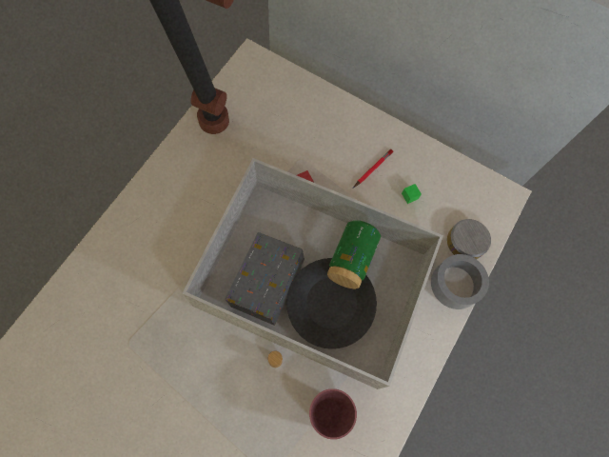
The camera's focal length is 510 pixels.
Give the depth of pixel (x=375, y=165) relative to the camera. [cm] Number only.
115.0
Estimate the camera's range to the box at (x=265, y=278). [cm] Number only.
98.7
Taking 170 centimeters as the threshold, is the cup at (x=333, y=413) beyond it from the camera? Return a boolean.
False
How far from the can at (x=469, y=238) is the cup at (x=333, y=413), in cm? Number only.
45.1
